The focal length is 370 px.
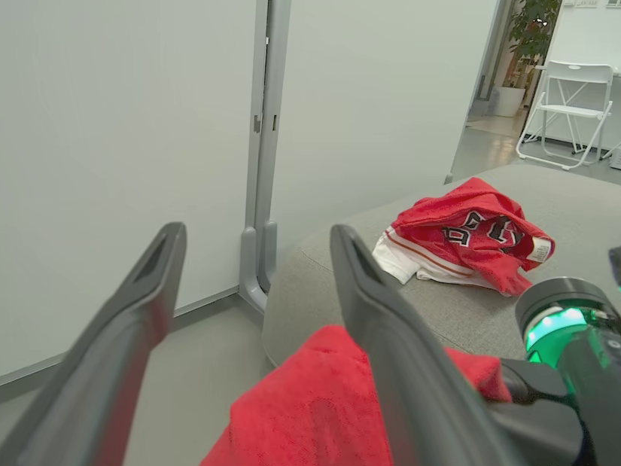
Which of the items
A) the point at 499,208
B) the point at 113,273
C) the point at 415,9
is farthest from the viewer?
the point at 415,9

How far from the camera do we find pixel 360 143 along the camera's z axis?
3.573ft

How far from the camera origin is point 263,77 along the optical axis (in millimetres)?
774

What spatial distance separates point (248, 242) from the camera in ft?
2.989

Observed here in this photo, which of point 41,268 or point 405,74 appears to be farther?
point 405,74

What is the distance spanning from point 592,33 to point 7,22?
3990mm

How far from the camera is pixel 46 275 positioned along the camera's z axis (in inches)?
23.53

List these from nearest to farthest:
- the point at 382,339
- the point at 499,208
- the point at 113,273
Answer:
the point at 382,339 → the point at 499,208 → the point at 113,273

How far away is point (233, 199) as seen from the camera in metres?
0.844

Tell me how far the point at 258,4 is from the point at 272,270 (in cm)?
62.3

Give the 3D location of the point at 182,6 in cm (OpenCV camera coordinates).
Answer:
(-21.4, -38.5, 59.3)

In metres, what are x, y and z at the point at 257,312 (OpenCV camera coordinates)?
(-0.146, 0.219, 0.991)

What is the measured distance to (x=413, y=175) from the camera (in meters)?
1.361

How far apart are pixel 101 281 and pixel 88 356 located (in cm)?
73.1

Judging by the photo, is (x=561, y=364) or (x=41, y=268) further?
(x=41, y=268)

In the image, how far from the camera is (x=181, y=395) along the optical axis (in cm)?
70.6

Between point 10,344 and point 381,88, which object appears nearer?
point 10,344

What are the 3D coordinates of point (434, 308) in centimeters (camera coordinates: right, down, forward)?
(16.1, 9.9, 50.9)

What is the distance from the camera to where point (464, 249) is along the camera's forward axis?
510 mm

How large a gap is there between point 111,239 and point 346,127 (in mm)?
666

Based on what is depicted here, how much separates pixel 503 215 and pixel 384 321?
19.11 inches

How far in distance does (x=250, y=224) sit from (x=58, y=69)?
527 millimetres

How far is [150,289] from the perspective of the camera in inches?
3.21
